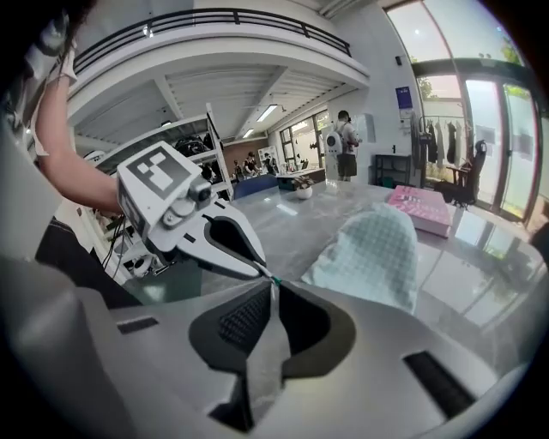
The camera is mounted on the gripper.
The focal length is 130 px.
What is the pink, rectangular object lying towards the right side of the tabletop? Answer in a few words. A pink box
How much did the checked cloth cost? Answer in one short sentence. I can't tell its price from the photo.
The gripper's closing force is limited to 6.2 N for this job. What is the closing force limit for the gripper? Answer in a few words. 6.2 N
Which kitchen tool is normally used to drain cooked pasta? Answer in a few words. A colander
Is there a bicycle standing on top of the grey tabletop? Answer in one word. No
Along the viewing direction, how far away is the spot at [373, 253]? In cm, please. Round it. 14 cm
